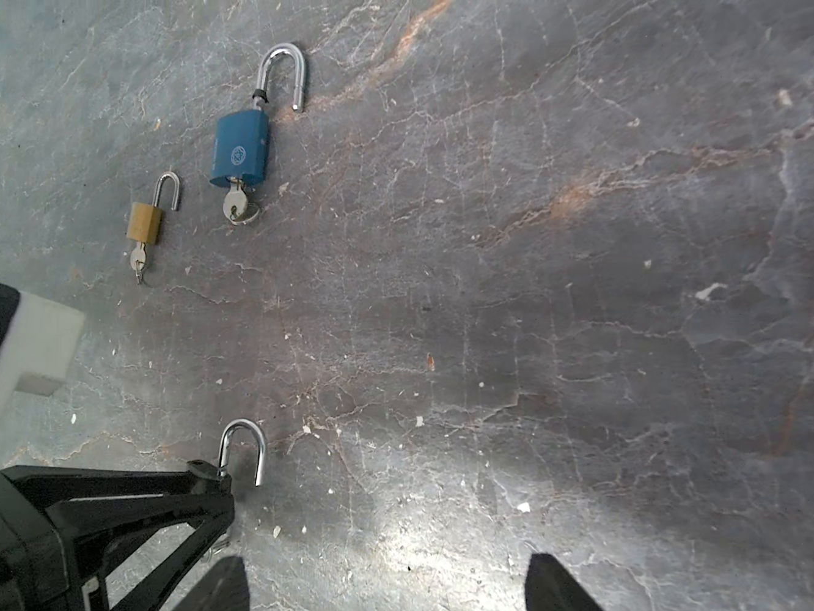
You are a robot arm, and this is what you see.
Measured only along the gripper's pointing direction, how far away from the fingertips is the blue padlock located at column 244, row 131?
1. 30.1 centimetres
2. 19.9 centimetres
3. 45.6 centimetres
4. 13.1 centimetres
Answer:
2
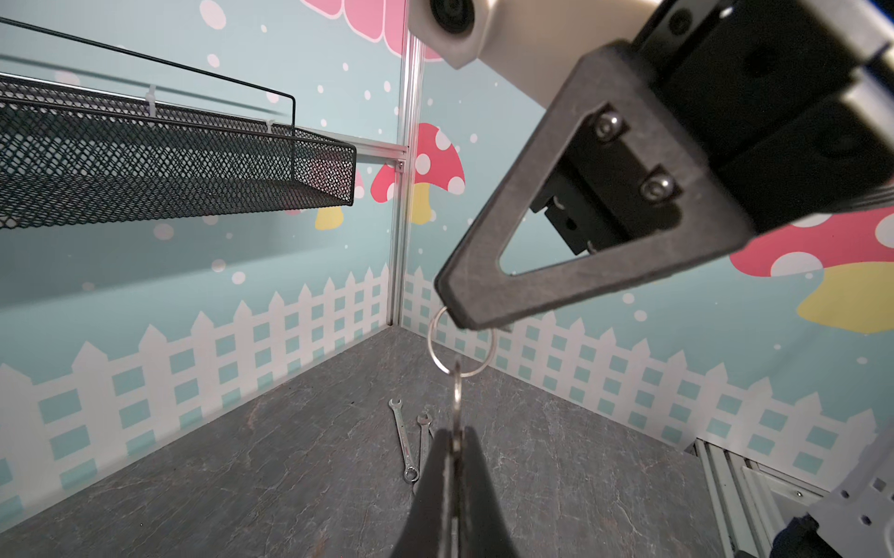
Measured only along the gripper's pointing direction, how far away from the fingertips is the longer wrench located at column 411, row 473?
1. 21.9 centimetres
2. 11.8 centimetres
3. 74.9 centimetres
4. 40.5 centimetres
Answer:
1
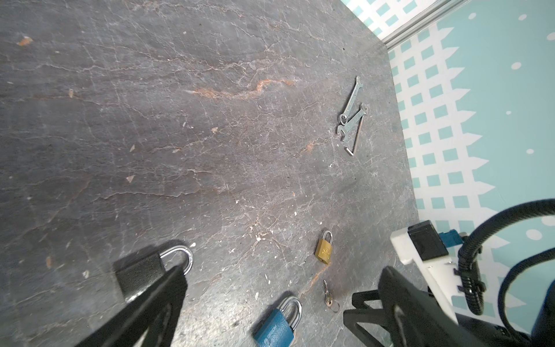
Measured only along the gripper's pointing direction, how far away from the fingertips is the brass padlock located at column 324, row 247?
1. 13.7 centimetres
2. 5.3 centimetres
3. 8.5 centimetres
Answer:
1
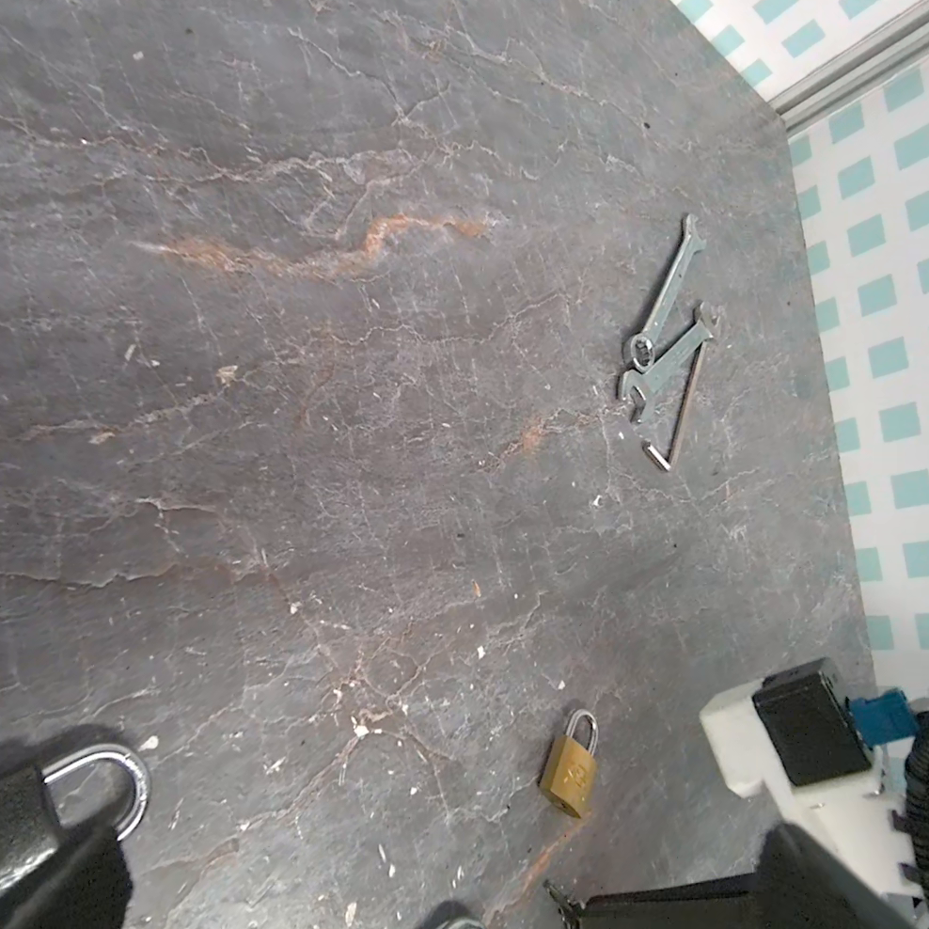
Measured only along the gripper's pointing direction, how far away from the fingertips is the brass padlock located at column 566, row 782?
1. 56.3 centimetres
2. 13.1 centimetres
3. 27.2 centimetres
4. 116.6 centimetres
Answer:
2
